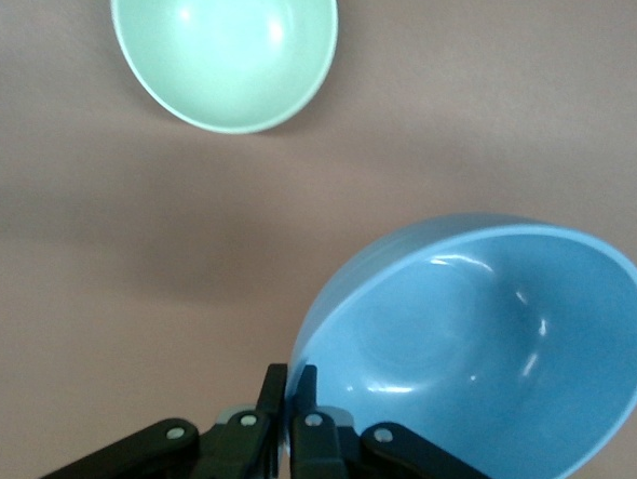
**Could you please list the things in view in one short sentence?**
There is a mint green bowl, a blue bowl and a black gripper over a plain brownish-grey surface.

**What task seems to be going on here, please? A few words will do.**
Gripping and moving a blue bowl

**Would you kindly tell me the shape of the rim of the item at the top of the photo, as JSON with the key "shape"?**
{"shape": "round"}

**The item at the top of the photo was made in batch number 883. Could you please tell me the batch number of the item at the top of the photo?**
Batch number 883

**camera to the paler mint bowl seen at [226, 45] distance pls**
The paler mint bowl seen at [226, 45] sits about 30.2cm away.

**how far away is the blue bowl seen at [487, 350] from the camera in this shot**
Somewhere near 19.8cm.

